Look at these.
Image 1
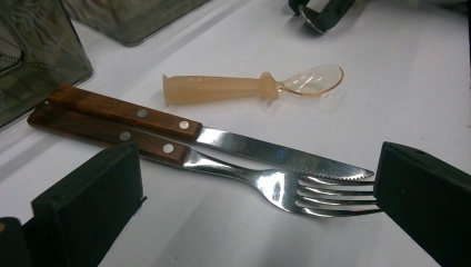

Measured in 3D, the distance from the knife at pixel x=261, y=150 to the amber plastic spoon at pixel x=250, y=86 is 5.1 centimetres.
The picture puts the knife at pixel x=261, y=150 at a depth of 14.5 centimetres.
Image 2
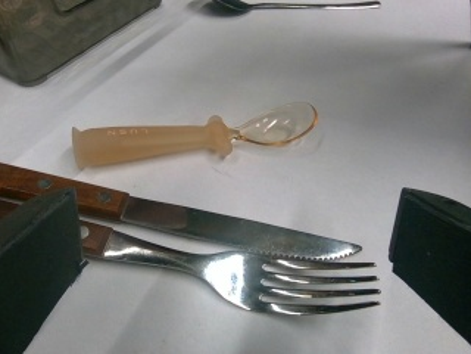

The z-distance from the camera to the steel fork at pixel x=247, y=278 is 13.1 centimetres.
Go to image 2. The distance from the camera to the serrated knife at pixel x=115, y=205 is 13.3 centimetres.
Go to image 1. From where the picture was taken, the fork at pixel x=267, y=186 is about 13.2 centimetres away.
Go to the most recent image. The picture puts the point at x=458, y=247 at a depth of 6.8 centimetres.
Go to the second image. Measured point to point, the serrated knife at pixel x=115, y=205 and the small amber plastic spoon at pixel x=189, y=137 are 5.3 centimetres apart.
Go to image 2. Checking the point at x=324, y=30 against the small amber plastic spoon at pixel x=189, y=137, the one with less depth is the small amber plastic spoon at pixel x=189, y=137.
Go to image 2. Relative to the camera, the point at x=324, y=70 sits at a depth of 24.2 centimetres.
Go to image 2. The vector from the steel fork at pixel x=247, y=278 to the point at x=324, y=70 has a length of 17.4 centimetres.
